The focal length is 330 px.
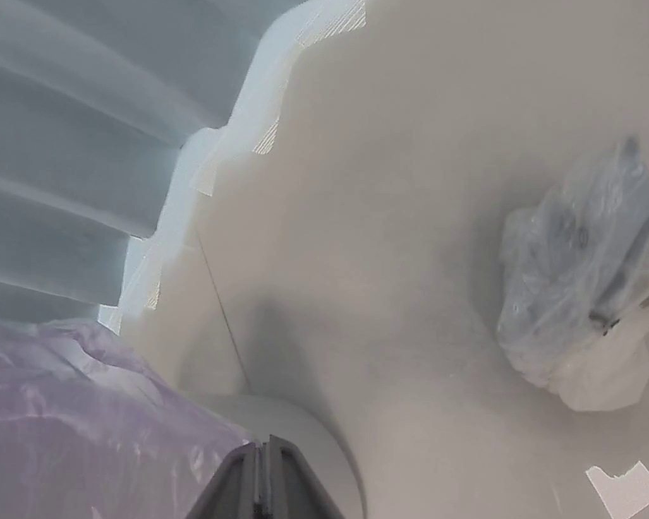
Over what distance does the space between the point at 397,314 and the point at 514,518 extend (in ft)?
0.469

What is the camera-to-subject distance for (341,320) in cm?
24.6

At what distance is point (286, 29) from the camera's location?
40.1 cm

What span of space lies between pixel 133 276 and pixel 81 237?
117mm

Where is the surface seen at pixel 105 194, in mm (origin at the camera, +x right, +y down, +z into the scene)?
(-290, -92, 374)

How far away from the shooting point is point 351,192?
27.2cm

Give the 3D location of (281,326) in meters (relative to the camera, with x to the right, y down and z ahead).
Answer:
(-0.037, 0.059, 0.282)

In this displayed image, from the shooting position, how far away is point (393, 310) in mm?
222

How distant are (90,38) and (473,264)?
0.404 metres

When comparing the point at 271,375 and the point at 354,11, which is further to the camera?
the point at 354,11

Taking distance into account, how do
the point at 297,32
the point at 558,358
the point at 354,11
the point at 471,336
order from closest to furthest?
the point at 558,358 < the point at 471,336 < the point at 354,11 < the point at 297,32

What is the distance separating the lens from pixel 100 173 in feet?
1.193

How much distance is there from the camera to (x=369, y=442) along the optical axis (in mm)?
202

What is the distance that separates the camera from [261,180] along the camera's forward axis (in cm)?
35.6

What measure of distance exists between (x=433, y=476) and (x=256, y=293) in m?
0.219

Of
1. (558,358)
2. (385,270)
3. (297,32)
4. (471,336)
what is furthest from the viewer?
(297,32)

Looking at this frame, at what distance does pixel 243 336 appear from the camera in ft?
1.021

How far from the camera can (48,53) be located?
272mm

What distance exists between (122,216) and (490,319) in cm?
44.4

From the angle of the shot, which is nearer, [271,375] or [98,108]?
[271,375]

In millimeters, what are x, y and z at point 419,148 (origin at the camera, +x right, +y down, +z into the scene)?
(73, -83, 241)

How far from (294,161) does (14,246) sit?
0.436 m

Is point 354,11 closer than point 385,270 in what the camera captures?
No
